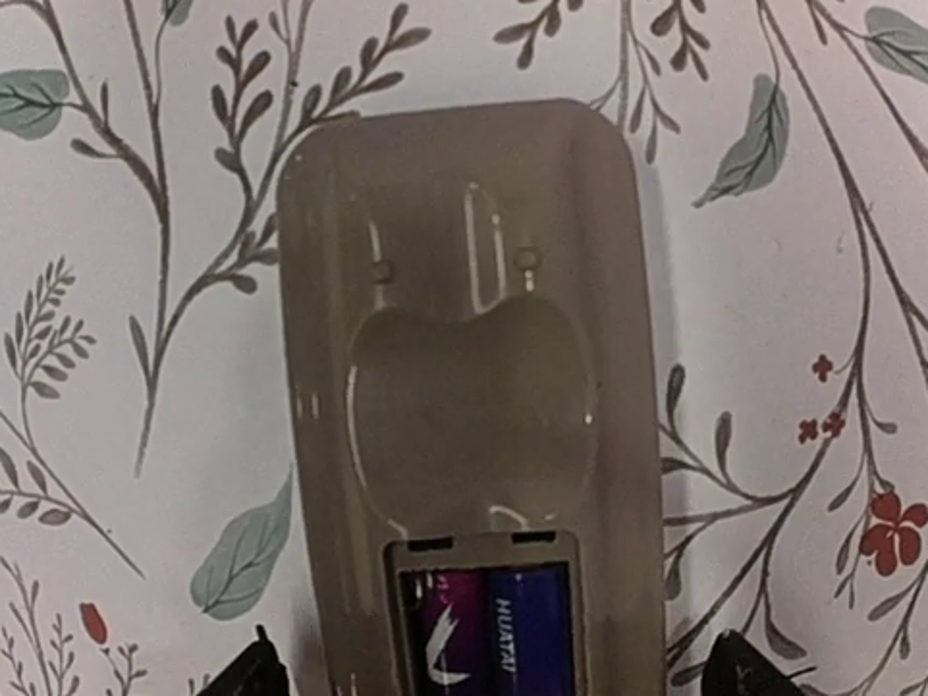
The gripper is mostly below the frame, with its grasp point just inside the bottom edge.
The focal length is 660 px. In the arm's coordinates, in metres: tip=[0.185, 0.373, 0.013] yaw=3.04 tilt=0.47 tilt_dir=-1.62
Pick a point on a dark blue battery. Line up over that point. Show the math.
Dark blue battery: pixel (531, 608)
Going straight down, the gripper lands at: (494, 671)
Offset right in the picture ≈ 0.006 m
Offset up in the picture ≈ 0.018 m
Picture right, in the arm's axes = (cos(yaw), sin(yaw)) = (cos(3.04), sin(3.04)) = (-0.995, 0.101)
Picture up, in the arm's axes = (-sin(yaw), cos(yaw)) = (-0.101, -0.995)
Move = offset right * picture right + offset up * picture up = 0.006 * (-0.995, 0.101) + 0.018 * (-0.101, -0.995) = (-0.008, -0.017) m
Target = tip + move = (0.185, 0.373) + (-0.008, -0.017) = (0.177, 0.356) m
Distance to move = sqrt((-0.008)^2 + (-0.017)^2) = 0.019 m
Already lined up (within 0.02 m)? 0.019 < 0.02, so yes
